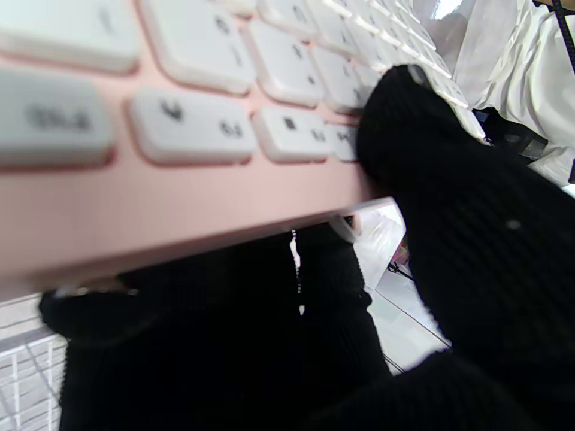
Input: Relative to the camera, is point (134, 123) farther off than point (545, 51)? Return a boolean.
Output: false
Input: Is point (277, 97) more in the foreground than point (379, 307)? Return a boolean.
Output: true
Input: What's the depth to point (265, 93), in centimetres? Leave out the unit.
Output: 8.2
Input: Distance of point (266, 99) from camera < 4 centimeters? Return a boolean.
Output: false
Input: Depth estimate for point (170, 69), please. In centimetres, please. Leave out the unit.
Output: 6.4
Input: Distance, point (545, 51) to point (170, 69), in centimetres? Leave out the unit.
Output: 100.9
